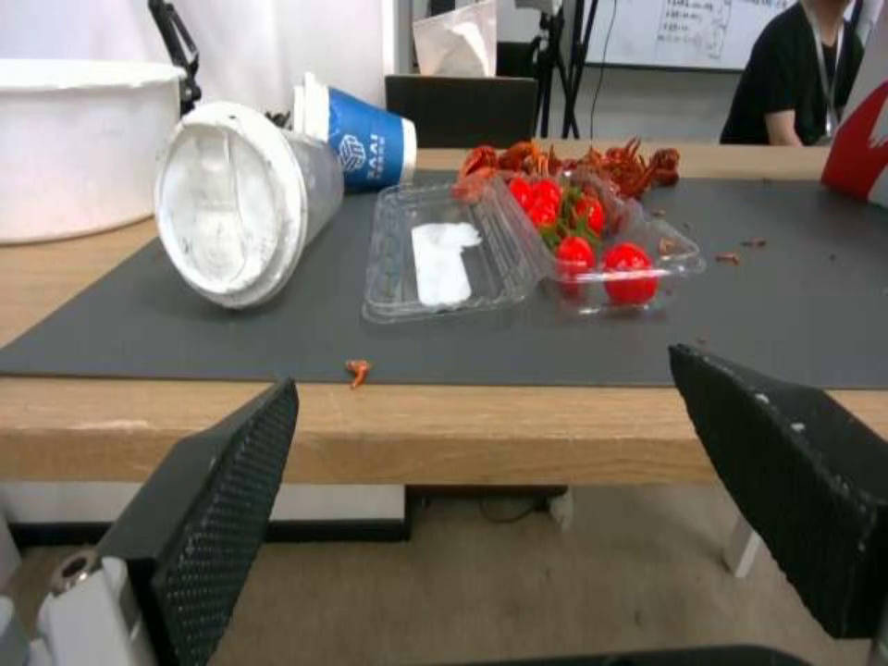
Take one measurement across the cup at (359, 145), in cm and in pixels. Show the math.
Real size ≈ 12.5 cm
Opposite edges: (293, 113), (412, 171)
Size in the image = sqrt((412 - 293)^2 + (171 - 113)^2) = 132 px
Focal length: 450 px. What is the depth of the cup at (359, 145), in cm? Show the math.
Depth = focal length * real size / size in the image = 450 * 12.5 / 132 = 42.6 cm
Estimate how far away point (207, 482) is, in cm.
8.0
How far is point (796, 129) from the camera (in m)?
1.72
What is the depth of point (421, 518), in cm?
119.3
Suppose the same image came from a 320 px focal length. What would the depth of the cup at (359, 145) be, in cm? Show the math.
Depth = focal length * real size / size in the image = 320 * 12.5 / 132 = 30.3 cm
